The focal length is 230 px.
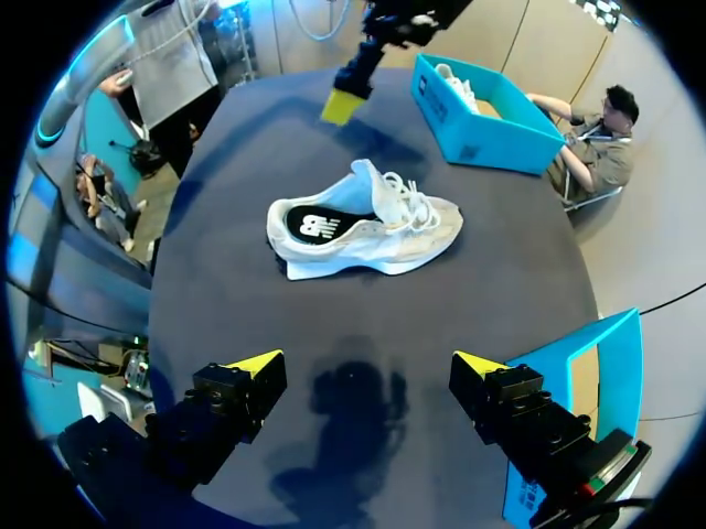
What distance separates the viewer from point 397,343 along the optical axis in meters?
0.32

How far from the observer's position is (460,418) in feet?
0.93

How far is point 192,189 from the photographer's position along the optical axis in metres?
0.40

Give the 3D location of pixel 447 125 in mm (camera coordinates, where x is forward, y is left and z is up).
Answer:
(407, -168, 312)

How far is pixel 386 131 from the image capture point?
47.3 centimetres

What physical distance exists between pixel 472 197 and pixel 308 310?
371 millimetres

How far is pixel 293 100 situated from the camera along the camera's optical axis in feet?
1.71

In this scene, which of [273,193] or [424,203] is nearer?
[424,203]

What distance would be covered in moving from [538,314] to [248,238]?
1.780 ft

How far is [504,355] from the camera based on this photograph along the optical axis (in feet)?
1.04

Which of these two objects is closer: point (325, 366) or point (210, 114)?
point (325, 366)

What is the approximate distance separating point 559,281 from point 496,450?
0.35 metres

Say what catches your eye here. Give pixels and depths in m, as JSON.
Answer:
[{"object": "insole", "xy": [319, 226], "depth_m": 0.294}, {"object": "shoe", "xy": [408, 237], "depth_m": 0.308}]

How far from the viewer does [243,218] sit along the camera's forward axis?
1.236 ft

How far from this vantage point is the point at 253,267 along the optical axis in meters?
0.35

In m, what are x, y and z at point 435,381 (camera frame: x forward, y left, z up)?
(0.302, -0.097, -0.162)
